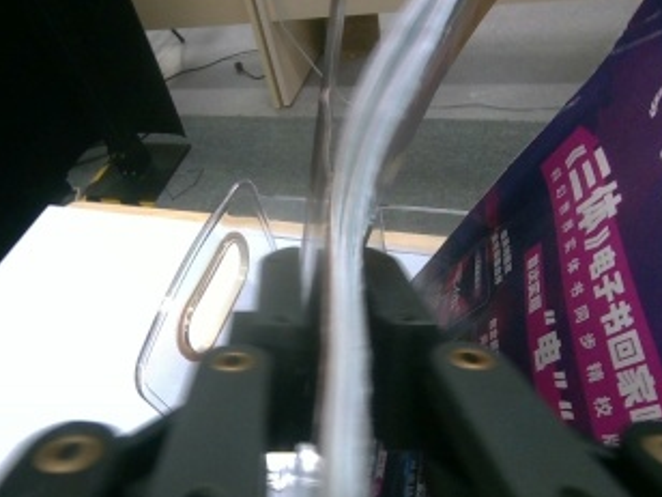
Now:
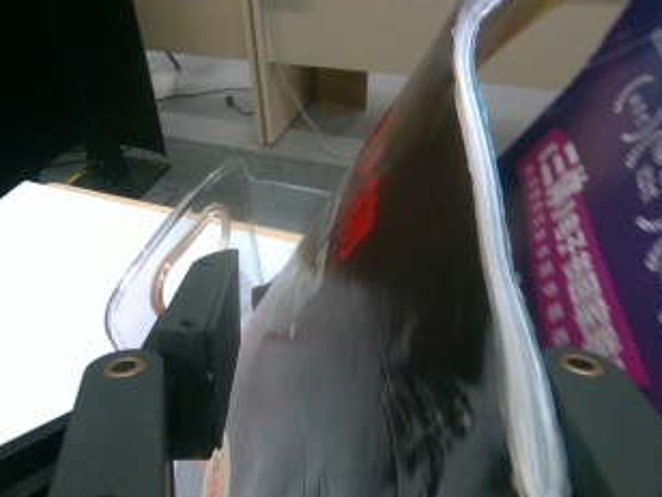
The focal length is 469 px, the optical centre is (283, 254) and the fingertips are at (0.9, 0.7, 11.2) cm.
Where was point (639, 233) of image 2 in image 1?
out of view
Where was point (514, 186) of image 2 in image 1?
[542, 192]
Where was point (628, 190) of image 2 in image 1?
out of view
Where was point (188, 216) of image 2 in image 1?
[204, 252]
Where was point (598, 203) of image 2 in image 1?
[637, 240]
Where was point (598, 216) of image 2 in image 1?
[638, 258]
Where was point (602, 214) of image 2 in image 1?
[643, 256]
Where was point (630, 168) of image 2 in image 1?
out of view
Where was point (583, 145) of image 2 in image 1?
[615, 155]
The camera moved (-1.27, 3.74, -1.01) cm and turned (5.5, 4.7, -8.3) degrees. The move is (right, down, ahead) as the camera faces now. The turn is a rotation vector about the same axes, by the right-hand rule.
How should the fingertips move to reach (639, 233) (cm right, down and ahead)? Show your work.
Same point in image 1: out of view, so can't triangulate
Depth ≈ 12.3 cm
Right of the camera ≈ 9.5 cm
Down from the camera ≈ -0.6 cm
Offset = (right, down, depth) − fingertips = (9.5, -0.6, 12.3) − (0.9, 0.7, 11.2) = (8.6, -1.3, 1.1) cm
Between the fingers? no
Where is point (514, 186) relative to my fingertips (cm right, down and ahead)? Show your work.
Same point in image 1: (542, 192)
Lens distortion: small
Corrected for the turn = (542, 192) rotated by (-5.5, -4.7, 8.3) degrees = (496, 272)
Shift in y = 272 − 186 = 86 px
Pixels from centre = 272 − 254 = 18 px
Depth = (focal length × move down − pixels from centre × move ahead) ÷ shift = (469 × 3.74 − 18 × (-1.01)) ÷ 86 = (1754.06 − (-18.18)) ÷ 86 = 1772.24 ÷ 86 = 20.6 cm
Right of the camera = (x − centre x) × depth ÷ focal length = (514 − 283) × 20.6 ÷ 469 = 10.1 cm
Down from the camera = (y − centre y) × depth ÷ focal length = (186 − 254) × 20.6 ÷ 469 = -3.0 cm
Offset = (right, down, depth) − fingertips = (10.1, -3.0, 20.6) − (0.9, 0.7, 11.2) = (9.2, -3.7, 9.4) cm
Between the fingers? no
